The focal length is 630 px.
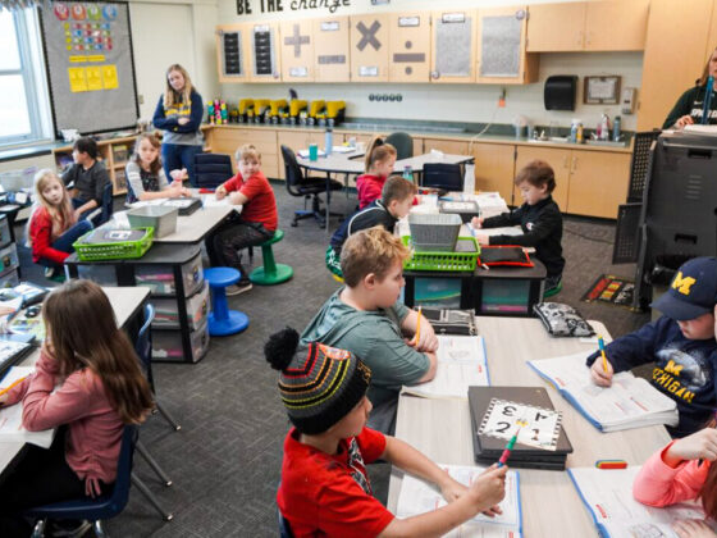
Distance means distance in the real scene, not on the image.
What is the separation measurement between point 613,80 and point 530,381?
5496 mm

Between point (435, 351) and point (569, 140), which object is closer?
point (435, 351)

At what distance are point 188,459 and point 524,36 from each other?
18.4 feet

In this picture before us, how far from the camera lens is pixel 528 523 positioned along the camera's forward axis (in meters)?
1.54

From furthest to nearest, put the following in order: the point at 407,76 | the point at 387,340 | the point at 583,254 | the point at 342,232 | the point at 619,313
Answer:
the point at 407,76, the point at 583,254, the point at 619,313, the point at 342,232, the point at 387,340

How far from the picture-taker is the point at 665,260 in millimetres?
3988

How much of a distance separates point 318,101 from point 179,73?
237cm

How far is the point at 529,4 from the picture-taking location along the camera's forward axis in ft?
22.0

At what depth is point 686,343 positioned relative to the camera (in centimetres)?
213

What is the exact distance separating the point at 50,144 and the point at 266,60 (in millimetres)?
2995

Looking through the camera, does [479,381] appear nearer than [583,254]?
Yes

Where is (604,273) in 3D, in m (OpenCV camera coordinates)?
(2.05, 0.04, 5.36)

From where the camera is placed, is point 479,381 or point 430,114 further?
point 430,114

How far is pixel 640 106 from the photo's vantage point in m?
6.21

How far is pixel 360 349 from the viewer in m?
2.03

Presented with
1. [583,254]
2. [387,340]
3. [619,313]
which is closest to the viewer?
[387,340]

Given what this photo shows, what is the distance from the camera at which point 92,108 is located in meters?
7.70

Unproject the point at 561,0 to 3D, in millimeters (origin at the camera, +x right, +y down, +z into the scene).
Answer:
(2072, -2749, 6564)

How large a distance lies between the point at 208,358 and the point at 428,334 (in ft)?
6.91

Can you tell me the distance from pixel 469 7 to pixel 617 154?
7.86 feet

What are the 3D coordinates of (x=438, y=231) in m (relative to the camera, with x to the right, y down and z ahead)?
(0.39, -0.19, 3.13)

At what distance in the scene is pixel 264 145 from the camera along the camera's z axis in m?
8.53

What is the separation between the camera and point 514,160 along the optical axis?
6933mm
